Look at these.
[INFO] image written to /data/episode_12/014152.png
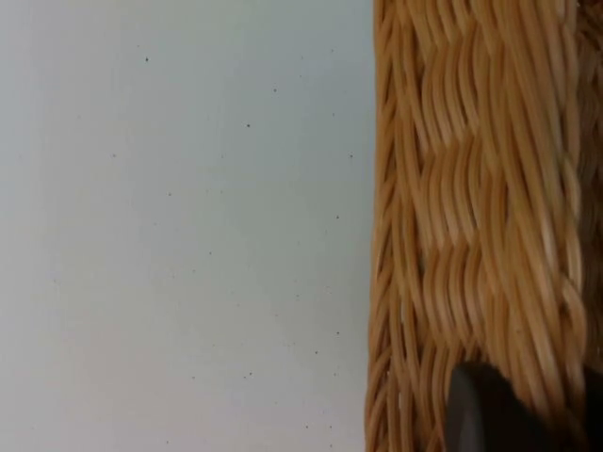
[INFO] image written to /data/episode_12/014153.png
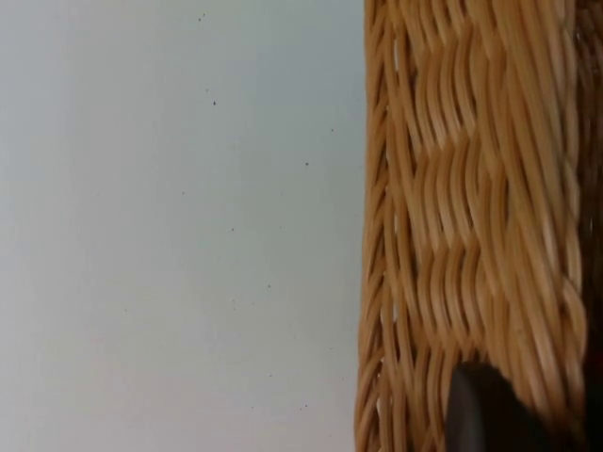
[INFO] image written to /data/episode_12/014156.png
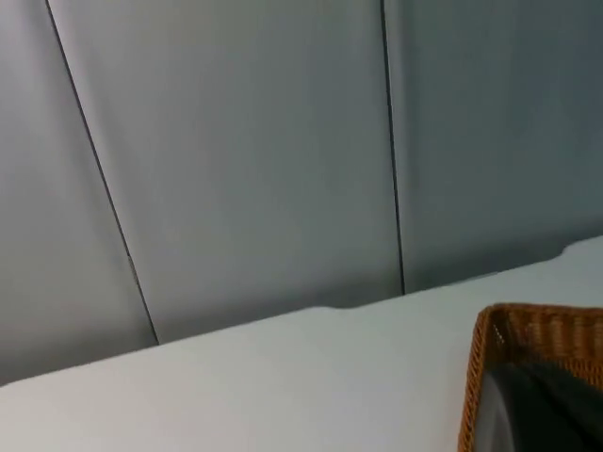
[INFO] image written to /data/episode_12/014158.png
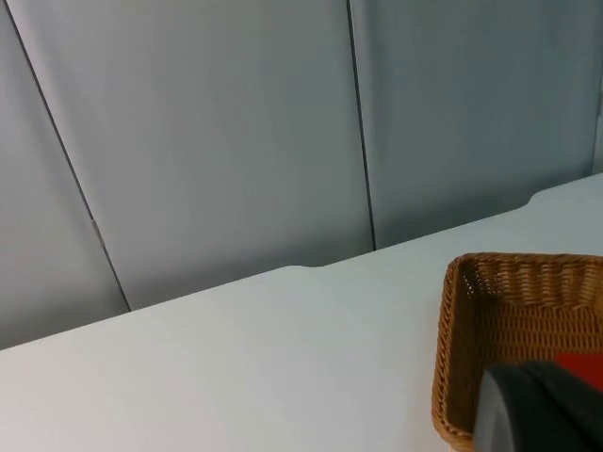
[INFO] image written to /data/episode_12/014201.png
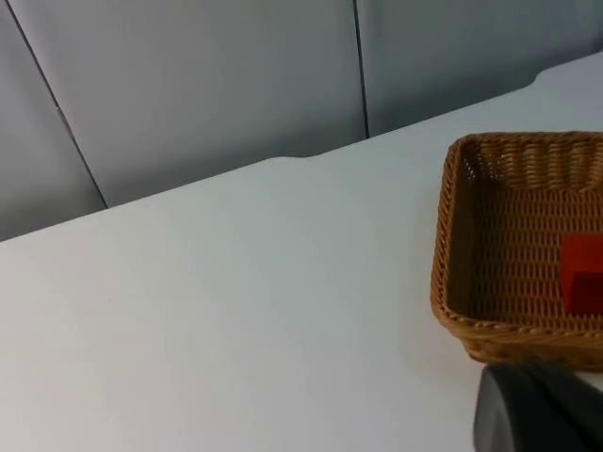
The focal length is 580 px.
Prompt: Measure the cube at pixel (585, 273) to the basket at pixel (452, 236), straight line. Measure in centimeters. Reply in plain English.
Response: The actual distance between the cube at pixel (585, 273) and the basket at pixel (452, 236) is close to 11.4 cm.

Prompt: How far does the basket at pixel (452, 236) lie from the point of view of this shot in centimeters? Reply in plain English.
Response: The distance from the camera to the basket at pixel (452, 236) is 54.1 cm.

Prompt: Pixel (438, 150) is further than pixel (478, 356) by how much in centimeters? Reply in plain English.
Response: The depth gap between pixel (478, 356) and the farther pixel (438, 150) is 26.1 cm.

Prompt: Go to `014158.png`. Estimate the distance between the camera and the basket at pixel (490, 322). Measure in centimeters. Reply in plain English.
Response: Looking through the camera, the basket at pixel (490, 322) is about 68.4 cm away.

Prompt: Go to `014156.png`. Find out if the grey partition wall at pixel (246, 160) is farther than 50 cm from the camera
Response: yep

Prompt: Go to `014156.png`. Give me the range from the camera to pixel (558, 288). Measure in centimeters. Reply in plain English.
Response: From the look of it, pixel (558, 288) is 83.4 cm from the camera.

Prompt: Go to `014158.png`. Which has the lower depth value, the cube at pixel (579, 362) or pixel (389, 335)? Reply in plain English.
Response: Between the cube at pixel (579, 362) and pixel (389, 335), the one that comes first in depth is the cube at pixel (579, 362).

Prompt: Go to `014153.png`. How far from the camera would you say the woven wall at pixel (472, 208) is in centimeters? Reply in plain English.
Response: The camera's distance to the woven wall at pixel (472, 208) comes out to 13.5 cm.

